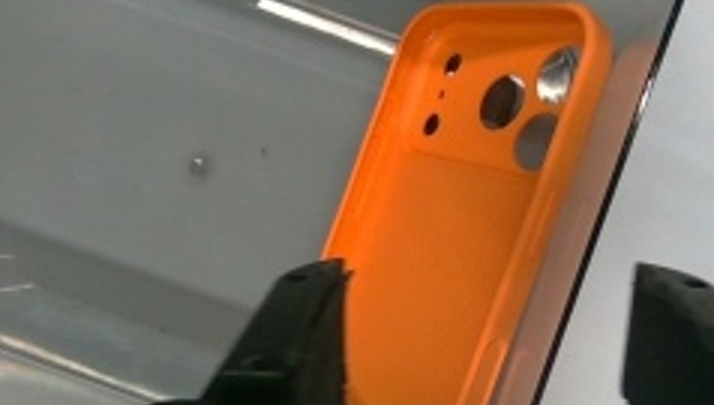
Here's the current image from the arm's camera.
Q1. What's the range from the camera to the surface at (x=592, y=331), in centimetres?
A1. 21 cm

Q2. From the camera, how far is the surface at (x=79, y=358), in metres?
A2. 0.23 m

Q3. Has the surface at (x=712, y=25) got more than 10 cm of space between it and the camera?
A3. yes

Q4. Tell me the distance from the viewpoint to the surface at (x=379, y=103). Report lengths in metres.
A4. 0.21 m

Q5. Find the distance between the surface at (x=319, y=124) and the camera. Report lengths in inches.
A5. 9 in

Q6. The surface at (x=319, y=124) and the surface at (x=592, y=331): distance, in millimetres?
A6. 116 mm

